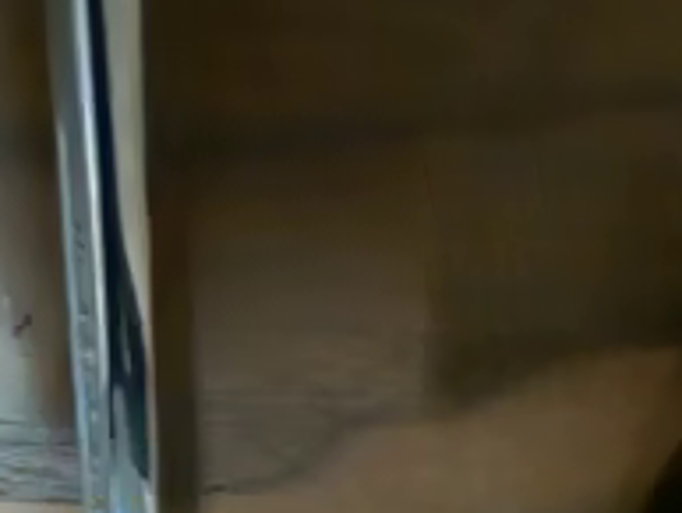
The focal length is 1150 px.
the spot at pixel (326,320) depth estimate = 11.5cm
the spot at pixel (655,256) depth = 12.0cm
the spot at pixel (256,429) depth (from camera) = 11.8cm
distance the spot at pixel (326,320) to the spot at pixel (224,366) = 1.1cm
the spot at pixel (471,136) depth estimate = 11.0cm
